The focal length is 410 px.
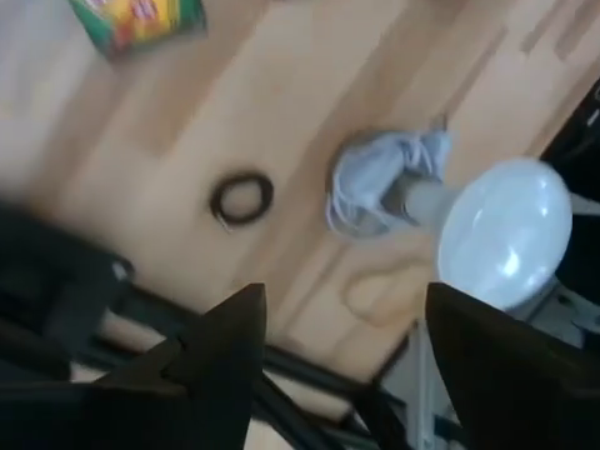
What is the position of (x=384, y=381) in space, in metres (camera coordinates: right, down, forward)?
(0.097, 0.179, 0.457)

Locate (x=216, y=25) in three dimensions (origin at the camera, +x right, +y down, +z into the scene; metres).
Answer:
(-0.059, -0.143, 0.291)

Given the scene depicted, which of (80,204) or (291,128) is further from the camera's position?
(291,128)

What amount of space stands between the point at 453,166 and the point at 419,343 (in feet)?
0.64

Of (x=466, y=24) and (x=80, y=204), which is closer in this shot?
(x=80, y=204)

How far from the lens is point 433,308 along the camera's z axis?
0.329ft

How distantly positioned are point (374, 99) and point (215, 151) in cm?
14.4

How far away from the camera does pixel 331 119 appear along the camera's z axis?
34.5 centimetres

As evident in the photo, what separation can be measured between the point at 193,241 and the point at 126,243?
5.1 centimetres

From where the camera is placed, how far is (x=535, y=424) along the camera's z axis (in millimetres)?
62

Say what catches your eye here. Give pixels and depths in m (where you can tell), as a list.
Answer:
- white bulb (500, 231): 0.221 m
- ring (240, 196)

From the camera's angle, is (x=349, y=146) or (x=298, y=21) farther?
(x=349, y=146)

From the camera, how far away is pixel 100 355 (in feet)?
1.08

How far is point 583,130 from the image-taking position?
16.70 inches

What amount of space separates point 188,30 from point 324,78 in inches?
4.30

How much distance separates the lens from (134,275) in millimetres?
337

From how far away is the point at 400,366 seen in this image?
1.469 feet

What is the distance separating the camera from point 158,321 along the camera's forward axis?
0.34 m
